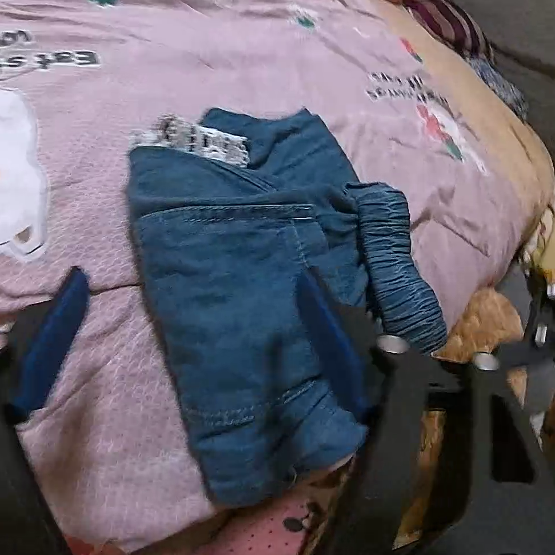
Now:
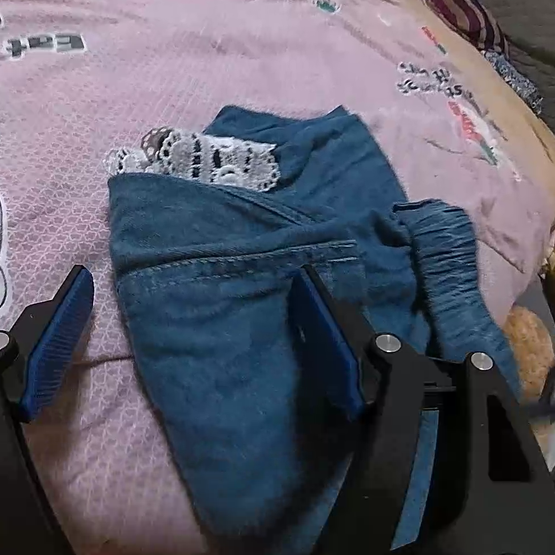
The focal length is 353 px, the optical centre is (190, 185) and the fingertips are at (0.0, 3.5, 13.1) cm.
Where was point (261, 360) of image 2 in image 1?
[235, 281]
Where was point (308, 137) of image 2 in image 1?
[271, 132]
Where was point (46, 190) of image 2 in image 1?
[76, 166]
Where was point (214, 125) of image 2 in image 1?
[203, 121]
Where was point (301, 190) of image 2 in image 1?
[267, 171]
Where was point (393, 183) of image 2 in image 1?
[346, 169]
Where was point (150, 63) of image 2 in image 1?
[153, 75]
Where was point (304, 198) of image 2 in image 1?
[269, 176]
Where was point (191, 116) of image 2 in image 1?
[185, 115]
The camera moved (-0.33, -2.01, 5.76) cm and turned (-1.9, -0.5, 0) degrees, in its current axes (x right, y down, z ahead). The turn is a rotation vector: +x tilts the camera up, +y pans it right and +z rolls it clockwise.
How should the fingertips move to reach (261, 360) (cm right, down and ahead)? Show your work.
Same point in image 1: (235, 281)
Lens distortion: too large to triangulate
Estimated depth: about 10.5 cm
Right of the camera: about 2.4 cm
Down from the camera: about 5.8 cm
From the fingertips = (right, down, depth) - fingertips = (2.4, 5.8, 10.5) - (0.0, 3.5, 13.1) = (2.4, 2.3, -2.6) cm
Would closing now pinch that exact spot? maybe
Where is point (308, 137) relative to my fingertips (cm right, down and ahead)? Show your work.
Same point in image 1: (271, 132)
Lens distortion: small
Without the rotation = (271, 132) rotated by (1.9, 0.5, 0) degrees = (275, 120)
Shift in x = 275 - 308 = -33 px
Pixels from centre = 275 - 190 = 85 px
Depth = (focal length * move right - pixels from centre * move ahead) / shift = (353 * (-0.33) - 85 * 5.76) / (-33) = (-116.49 - 489.6) / (-33) = -606.09 / (-33) = 18.4 cm
Right of the camera: about 6.5 cm
Down from the camera: about -2.6 cm
From the fingertips = (right, down, depth) - fingertips = (6.5, -2.6, 18.4) - (0.0, 3.5, 13.1) = (6.5, -6.1, 5.3) cm
Would closing now pinch that exact spot? no
